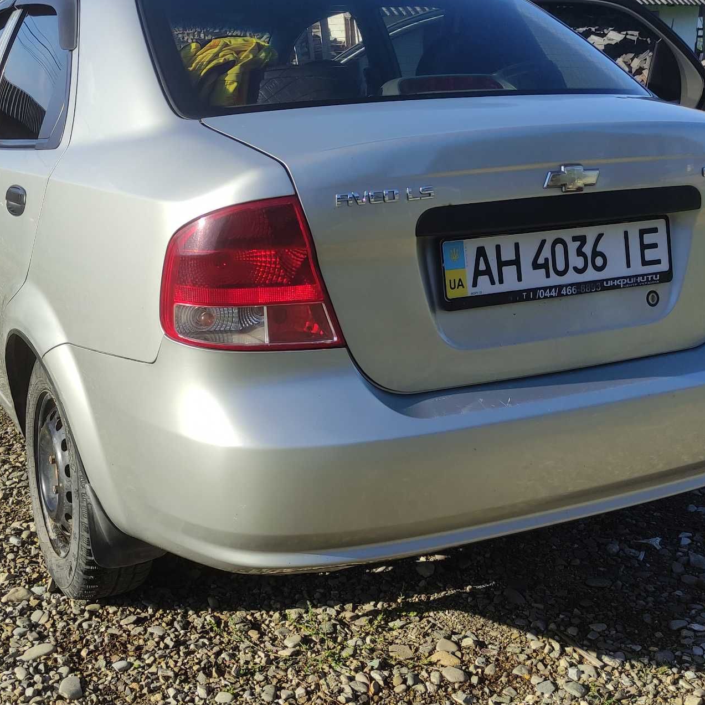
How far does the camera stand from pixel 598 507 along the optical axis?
7.77 ft

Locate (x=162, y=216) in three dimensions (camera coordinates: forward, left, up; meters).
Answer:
(2.08, 0.39, 0.28)

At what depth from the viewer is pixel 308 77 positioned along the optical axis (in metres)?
2.63

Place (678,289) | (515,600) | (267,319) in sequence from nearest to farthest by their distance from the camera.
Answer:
(267,319)
(678,289)
(515,600)

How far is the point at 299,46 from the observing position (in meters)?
2.83

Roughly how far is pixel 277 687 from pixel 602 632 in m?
0.85

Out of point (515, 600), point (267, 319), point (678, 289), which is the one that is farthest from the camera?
point (515, 600)

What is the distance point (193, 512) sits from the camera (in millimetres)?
2107

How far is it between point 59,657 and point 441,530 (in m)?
1.08

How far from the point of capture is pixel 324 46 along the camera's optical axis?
2973 mm

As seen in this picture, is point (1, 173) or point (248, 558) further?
point (1, 173)

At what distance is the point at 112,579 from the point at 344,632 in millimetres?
617

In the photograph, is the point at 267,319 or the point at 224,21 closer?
the point at 267,319

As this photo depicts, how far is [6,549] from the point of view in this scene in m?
3.17

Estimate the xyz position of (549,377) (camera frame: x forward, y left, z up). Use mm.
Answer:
(2276, -422, -52)

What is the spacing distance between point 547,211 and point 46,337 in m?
1.22

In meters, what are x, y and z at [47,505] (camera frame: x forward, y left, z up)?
(2.90, 0.86, -0.43)

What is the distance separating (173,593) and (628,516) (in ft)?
4.87

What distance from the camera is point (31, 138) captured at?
2.88 meters

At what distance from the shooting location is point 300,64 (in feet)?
8.96

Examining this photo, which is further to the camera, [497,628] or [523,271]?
[497,628]

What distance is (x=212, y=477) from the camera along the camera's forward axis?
2040 millimetres

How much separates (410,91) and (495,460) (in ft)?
3.25
